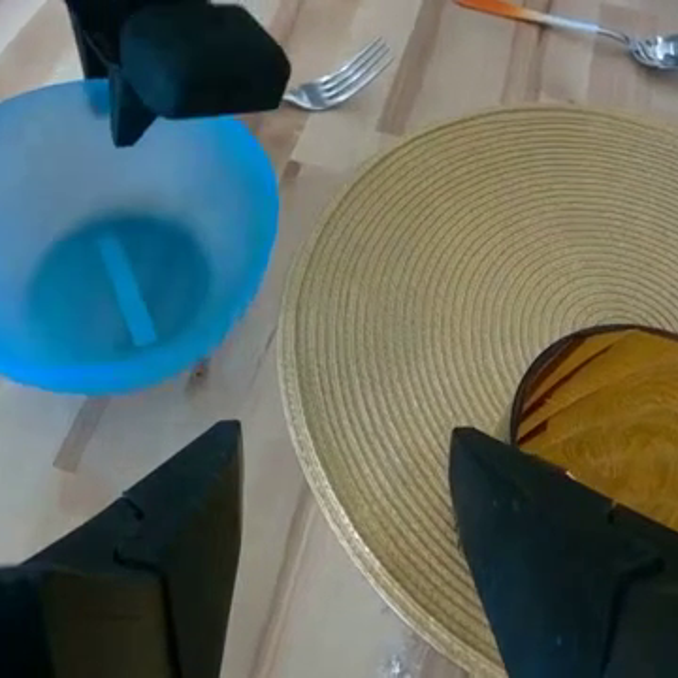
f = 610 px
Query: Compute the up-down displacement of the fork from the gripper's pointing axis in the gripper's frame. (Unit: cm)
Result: Looks like 7.5 centimeters up.
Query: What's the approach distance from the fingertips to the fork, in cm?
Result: Approximately 34.5 centimeters.
